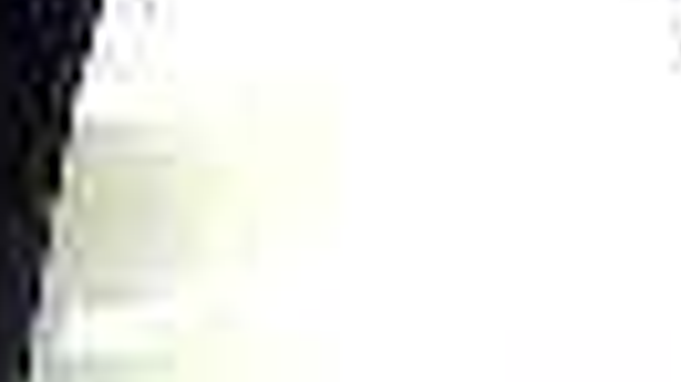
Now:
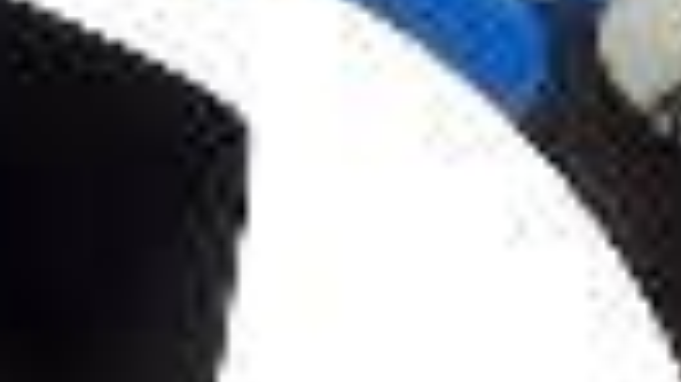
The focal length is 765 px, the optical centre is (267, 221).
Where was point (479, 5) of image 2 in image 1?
out of view
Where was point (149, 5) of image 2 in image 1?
out of view
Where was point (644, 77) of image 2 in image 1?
out of view
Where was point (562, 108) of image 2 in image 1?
out of view
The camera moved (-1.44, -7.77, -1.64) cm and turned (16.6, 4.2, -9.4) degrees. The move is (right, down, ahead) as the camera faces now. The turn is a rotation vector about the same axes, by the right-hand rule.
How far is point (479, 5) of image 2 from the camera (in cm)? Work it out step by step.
Same point in image 1: out of view, so can't triangulate
Depth ~ 132.6 cm
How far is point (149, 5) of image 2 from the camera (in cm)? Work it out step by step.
Same point in image 1: out of view, so can't triangulate
Depth ~ 62.1 cm
